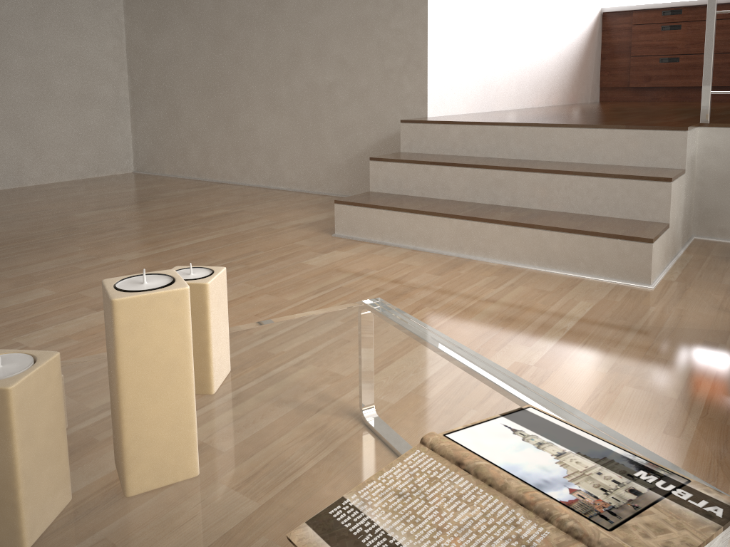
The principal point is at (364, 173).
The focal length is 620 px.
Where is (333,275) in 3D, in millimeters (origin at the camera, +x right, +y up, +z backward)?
(-103, -331, -2030)

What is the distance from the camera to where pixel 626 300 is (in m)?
1.76

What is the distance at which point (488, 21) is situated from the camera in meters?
3.58

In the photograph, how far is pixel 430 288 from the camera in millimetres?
1888

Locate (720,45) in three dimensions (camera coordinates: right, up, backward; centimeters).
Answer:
(278, 100, -489)

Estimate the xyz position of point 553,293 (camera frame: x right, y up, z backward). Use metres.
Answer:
(0.55, -0.35, -1.83)

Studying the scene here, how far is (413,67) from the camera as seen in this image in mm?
3116

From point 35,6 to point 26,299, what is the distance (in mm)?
2793

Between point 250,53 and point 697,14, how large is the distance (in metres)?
3.58

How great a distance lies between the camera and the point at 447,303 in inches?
69.2

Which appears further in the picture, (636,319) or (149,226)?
(149,226)

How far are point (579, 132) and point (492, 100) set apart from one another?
4.31ft

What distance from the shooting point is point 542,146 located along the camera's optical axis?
2.52 m

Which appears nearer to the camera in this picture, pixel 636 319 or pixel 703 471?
pixel 703 471

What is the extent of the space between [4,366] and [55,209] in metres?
2.99

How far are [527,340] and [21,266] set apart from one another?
173 cm

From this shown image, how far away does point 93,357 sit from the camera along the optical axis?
33.0 inches

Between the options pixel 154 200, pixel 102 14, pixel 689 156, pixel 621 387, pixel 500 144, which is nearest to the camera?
pixel 621 387

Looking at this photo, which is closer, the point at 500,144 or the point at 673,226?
the point at 673,226

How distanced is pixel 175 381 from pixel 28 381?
119 mm

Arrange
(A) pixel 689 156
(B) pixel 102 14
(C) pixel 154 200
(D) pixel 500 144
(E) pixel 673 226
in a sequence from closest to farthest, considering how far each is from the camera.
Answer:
1. (E) pixel 673 226
2. (A) pixel 689 156
3. (D) pixel 500 144
4. (C) pixel 154 200
5. (B) pixel 102 14

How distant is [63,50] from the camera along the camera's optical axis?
13.5 ft

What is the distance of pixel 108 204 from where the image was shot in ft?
10.9
